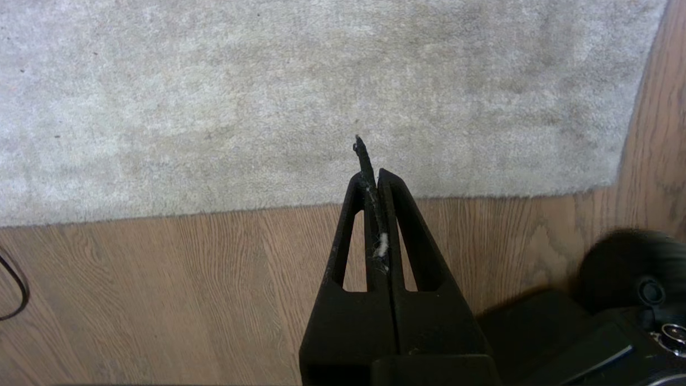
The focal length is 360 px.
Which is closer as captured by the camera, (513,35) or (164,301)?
(513,35)

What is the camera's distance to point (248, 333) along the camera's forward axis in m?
0.61

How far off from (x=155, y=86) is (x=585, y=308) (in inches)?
26.34

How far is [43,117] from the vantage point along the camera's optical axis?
0.47 meters

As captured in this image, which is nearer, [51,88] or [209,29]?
[209,29]

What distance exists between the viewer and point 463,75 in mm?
419

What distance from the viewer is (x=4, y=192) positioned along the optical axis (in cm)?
52.2

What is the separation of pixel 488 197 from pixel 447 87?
164 millimetres

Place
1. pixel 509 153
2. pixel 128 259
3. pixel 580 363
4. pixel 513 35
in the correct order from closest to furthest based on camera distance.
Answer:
pixel 580 363 < pixel 513 35 < pixel 509 153 < pixel 128 259

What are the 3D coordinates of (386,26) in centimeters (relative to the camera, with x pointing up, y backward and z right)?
(18.5, -40.2, 4.8)

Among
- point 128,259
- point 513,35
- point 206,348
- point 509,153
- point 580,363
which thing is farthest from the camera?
point 206,348

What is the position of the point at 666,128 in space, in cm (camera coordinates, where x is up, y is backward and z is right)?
(8.1, -44.4, 40.4)

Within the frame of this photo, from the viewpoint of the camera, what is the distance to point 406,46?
41.0 cm

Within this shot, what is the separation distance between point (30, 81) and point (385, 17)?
44.2 cm

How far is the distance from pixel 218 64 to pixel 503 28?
1.075 feet

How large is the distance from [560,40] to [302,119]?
0.30m

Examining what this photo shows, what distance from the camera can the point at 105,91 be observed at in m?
0.45

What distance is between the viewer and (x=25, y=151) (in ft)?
1.61

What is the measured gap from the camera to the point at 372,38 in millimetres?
408

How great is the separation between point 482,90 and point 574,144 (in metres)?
0.13

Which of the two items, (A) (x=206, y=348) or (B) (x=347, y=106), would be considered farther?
(A) (x=206, y=348)

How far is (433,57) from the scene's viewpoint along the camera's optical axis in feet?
1.35

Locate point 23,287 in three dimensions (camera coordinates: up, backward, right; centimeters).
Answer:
(-15.9, -60.0, -53.7)
